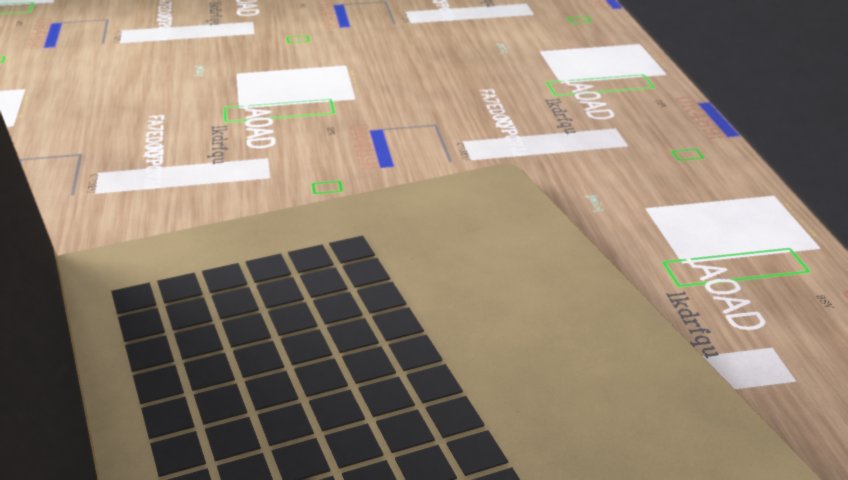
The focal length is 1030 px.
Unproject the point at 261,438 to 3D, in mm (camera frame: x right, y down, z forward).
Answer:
(-57, 69, 359)

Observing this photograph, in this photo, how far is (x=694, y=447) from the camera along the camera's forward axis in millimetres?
355

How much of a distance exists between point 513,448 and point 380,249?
13.1cm

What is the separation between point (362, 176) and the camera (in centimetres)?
53.2

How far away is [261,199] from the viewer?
1.685 feet

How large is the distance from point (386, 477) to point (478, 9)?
0.456m

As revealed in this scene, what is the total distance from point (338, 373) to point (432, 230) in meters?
0.105

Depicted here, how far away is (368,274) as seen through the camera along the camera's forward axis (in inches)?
17.25

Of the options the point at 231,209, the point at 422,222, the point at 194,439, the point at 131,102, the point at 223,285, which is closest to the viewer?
the point at 194,439

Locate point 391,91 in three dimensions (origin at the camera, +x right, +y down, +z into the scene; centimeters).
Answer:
(-1.9, -8.9, 61.6)

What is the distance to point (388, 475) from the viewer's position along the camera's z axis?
343 mm

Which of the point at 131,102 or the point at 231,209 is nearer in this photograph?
the point at 231,209

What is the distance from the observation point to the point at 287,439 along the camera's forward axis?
35.7 cm

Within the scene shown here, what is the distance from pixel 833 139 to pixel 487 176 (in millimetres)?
1692

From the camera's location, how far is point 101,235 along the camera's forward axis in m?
0.487

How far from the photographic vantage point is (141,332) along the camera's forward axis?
15.97 inches

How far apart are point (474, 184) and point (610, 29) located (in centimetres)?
24.7

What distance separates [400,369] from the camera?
38.9 centimetres

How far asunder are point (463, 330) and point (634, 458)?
8.9cm

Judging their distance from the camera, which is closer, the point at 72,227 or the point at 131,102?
the point at 72,227

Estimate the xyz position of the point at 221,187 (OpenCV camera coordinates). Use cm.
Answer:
(-10.3, -2.7, 52.3)

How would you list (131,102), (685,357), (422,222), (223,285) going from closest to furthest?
(685,357) < (223,285) < (422,222) < (131,102)

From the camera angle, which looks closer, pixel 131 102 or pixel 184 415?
pixel 184 415
